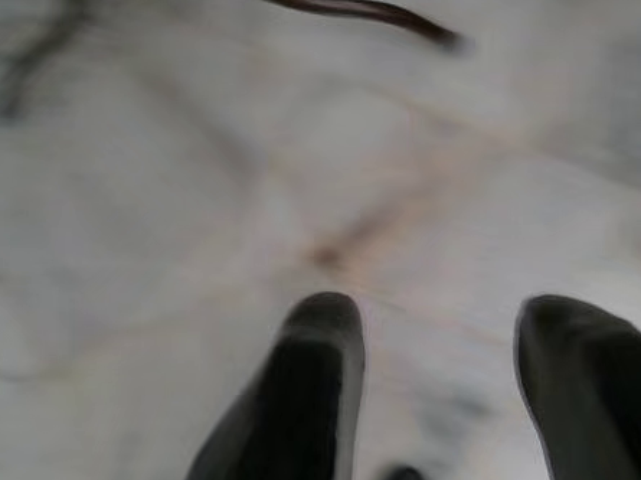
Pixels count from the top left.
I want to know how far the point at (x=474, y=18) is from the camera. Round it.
about 82 centimeters
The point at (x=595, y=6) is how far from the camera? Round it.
about 80 centimeters
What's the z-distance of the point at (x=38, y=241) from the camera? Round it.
about 84 centimeters
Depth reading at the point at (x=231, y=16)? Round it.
about 87 centimeters
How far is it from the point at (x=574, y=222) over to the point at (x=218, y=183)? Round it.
about 48 centimeters
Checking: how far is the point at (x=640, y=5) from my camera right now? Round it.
about 79 centimeters
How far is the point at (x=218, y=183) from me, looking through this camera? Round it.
about 81 centimeters
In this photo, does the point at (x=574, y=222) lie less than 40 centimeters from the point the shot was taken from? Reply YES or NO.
NO
